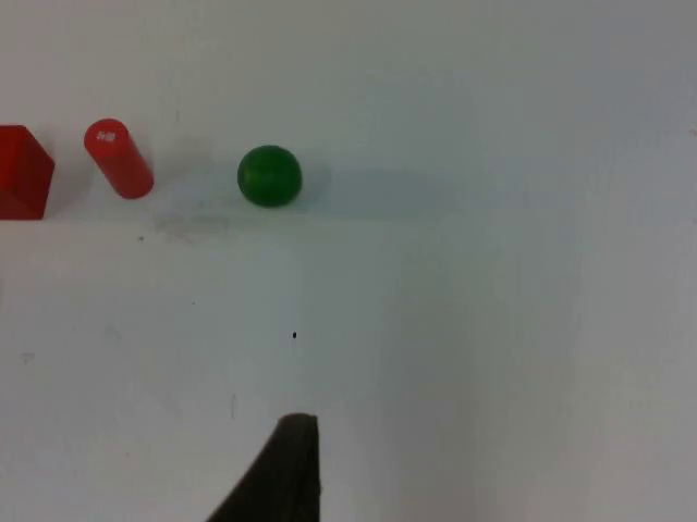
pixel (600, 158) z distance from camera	49.3 cm
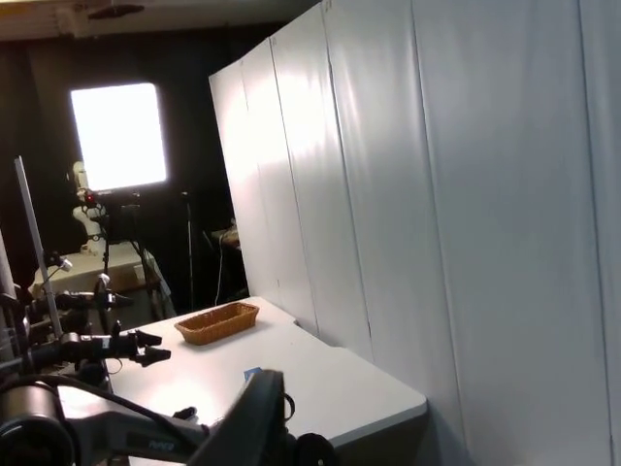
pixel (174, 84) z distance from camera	442.5 cm
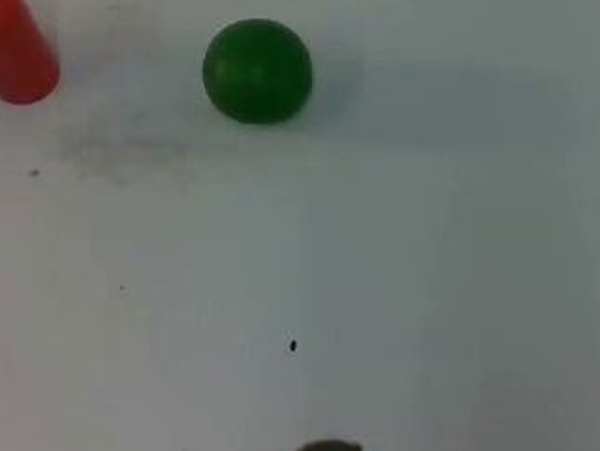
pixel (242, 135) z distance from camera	48.0 cm
